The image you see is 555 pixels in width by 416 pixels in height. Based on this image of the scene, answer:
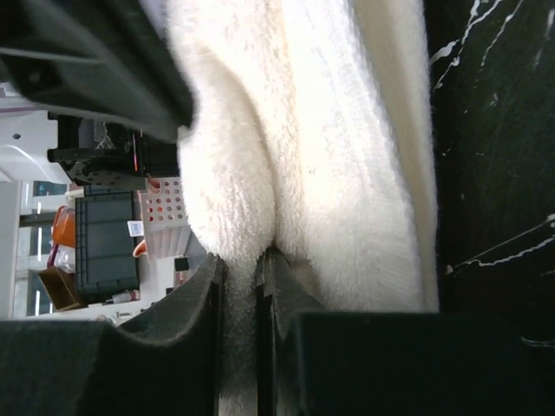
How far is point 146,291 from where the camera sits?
2238 mm

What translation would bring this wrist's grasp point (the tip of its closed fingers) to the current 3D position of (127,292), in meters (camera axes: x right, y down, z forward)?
(-0.899, 0.494, 2.089)

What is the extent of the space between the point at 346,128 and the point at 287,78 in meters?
0.032

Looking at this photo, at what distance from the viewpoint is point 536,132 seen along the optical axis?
69 millimetres

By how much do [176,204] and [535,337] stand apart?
593 mm

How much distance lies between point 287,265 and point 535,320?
6.5 centimetres

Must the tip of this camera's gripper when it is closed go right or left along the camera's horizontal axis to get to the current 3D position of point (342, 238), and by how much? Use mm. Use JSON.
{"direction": "right", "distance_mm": 30}

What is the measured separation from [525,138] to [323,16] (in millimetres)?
52

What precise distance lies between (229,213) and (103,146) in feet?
0.956

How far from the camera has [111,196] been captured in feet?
7.922

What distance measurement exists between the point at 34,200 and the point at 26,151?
2.722 m

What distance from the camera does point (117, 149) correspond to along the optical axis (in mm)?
370

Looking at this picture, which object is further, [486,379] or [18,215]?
[18,215]

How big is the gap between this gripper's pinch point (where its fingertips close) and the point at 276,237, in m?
0.022

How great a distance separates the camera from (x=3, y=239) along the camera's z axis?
8.145 feet

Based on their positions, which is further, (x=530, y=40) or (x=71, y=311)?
(x=71, y=311)

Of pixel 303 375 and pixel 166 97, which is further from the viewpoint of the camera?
pixel 166 97

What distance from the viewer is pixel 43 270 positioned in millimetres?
2232

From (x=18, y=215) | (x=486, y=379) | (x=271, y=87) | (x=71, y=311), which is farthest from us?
(x=18, y=215)

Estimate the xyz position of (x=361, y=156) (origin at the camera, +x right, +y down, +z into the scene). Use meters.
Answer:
(0.020, -0.012, 0.092)

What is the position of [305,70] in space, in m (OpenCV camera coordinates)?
(0.008, -0.038, 0.103)

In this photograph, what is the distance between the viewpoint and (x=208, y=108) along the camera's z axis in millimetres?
126

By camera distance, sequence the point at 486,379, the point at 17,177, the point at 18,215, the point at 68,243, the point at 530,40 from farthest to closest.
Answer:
the point at 18,215 > the point at 68,243 > the point at 17,177 > the point at 530,40 > the point at 486,379

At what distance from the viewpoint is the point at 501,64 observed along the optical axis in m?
0.074

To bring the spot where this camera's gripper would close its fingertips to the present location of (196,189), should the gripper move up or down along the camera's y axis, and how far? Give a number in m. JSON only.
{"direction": "up", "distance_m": 0.025}

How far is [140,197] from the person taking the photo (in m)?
0.605

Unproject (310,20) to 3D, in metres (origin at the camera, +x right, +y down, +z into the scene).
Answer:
(0.008, -0.048, 0.096)
